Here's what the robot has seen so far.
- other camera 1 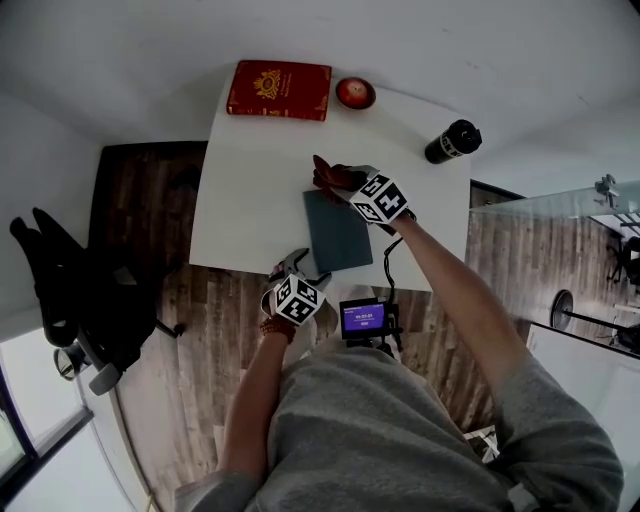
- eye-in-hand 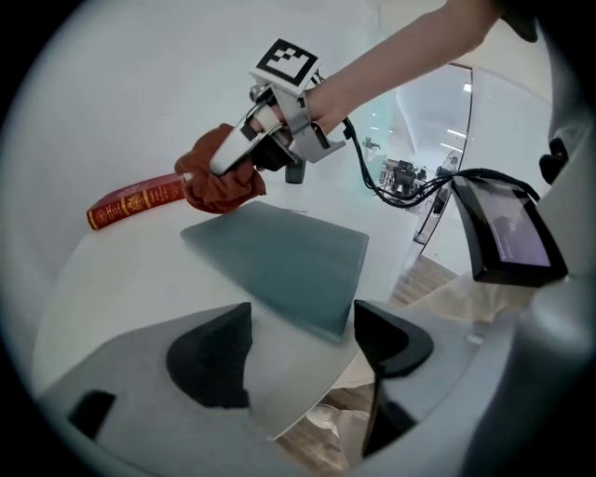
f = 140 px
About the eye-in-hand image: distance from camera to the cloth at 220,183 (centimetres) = 16.5
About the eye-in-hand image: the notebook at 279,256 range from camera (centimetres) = 15.5
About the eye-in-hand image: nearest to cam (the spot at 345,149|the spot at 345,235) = spot at 345,235
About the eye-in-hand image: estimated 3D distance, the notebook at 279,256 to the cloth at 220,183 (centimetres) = 12.5
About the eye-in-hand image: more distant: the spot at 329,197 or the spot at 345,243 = spot at 329,197
